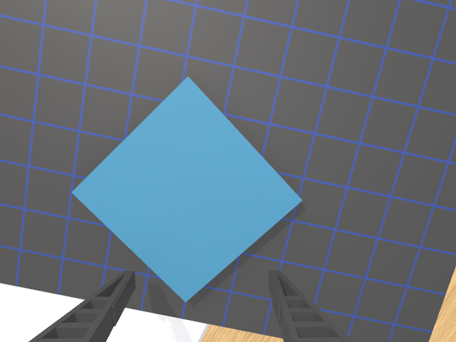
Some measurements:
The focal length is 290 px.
What is the vertical displacement of the tile from the gripper axis in the gripper's own frame? Report lengths in cm. Up by 3.6 cm.
how far left-right is the tile relative to the hand
Report lengths in cm. Left by 0.6 cm.
What forward advance puts the fingertips level with the tile? Report lengths in cm. 0.8 cm.
